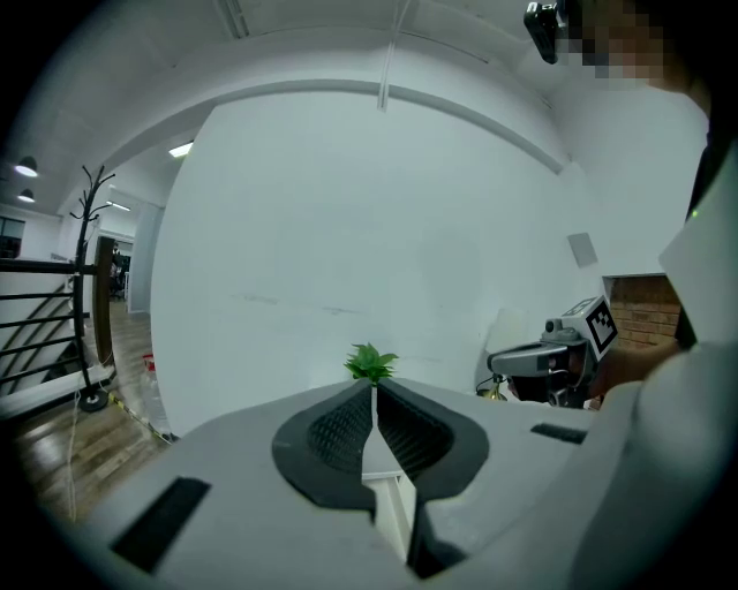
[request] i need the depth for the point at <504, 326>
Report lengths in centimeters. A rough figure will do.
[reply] approx. 55 cm
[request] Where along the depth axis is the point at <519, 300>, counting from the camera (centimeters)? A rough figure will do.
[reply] approx. 67 cm
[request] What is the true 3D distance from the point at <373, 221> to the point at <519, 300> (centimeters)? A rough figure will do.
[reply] approx. 75 cm
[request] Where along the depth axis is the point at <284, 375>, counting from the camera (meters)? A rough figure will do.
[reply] approx. 0.59 m
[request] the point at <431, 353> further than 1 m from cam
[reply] no
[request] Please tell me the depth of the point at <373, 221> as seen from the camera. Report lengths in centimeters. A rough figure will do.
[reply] approx. 61 cm
